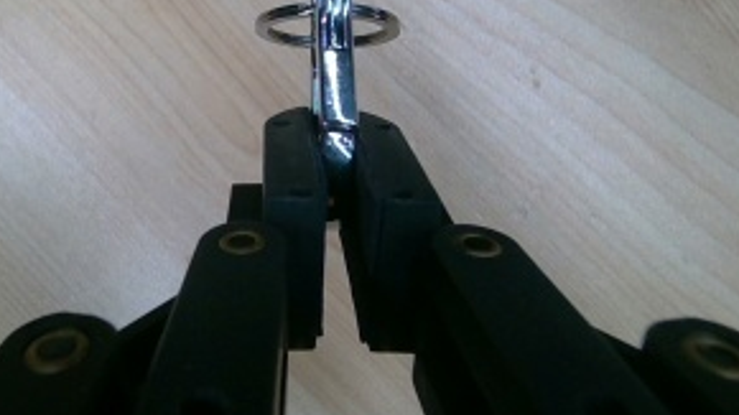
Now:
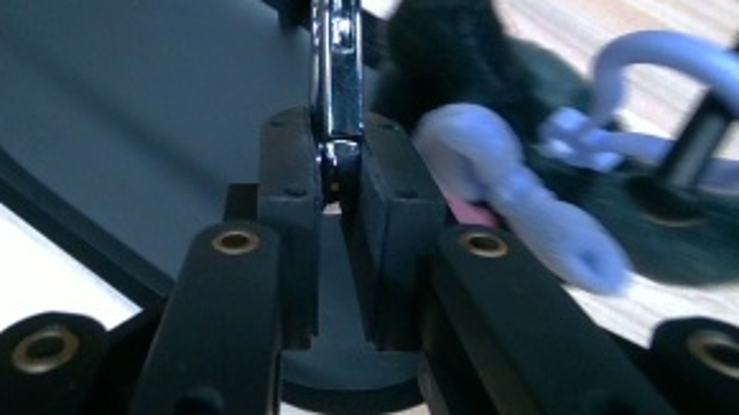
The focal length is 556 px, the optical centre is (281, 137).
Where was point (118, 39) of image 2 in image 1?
out of view
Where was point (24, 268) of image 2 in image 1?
out of view
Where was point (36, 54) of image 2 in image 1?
out of view
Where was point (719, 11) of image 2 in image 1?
out of view
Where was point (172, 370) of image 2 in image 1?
on the gripper
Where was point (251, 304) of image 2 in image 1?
on the gripper
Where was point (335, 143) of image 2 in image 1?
moved
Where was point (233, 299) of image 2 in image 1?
on the gripper
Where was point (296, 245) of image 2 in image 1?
on the gripper
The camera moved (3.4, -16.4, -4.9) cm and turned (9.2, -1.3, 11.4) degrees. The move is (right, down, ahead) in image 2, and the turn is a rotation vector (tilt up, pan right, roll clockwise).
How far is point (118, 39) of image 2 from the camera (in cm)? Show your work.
In image 1: out of view, so can't triangulate
Estimated depth ≈ 27.1 cm
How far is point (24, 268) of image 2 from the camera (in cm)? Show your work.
In image 1: out of view, so can't triangulate
Estimated depth ≈ 25.5 cm
